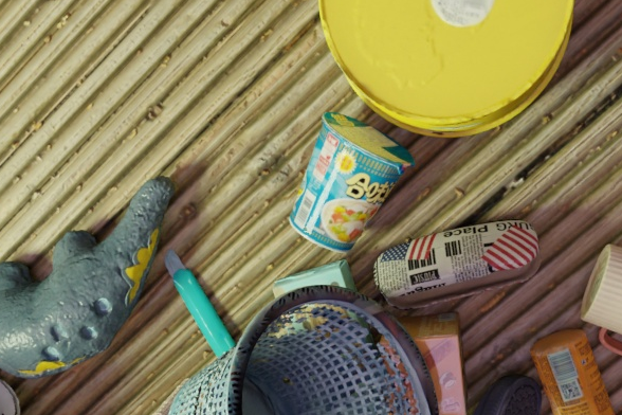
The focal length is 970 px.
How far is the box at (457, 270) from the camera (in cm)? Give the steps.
Edge pixels: (375, 283), (539, 242)
Physical size ≈ 16.5 cm
Size in pixels = √((539 - 375)² + (283 - 242)²) = 169 px
Depth = focal length · physical size / size in pixels = 970 · 16.5 / 169 = 94.7 cm
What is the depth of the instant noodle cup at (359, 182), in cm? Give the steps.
Edge pixels: (374, 127), (316, 244)
Physical size ≈ 12.6 cm
Size in pixels = √((374 - 316)² + (244 - 127)²) = 131 px
Depth = focal length · physical size / size in pixels = 970 · 12.6 / 131 = 93.3 cm
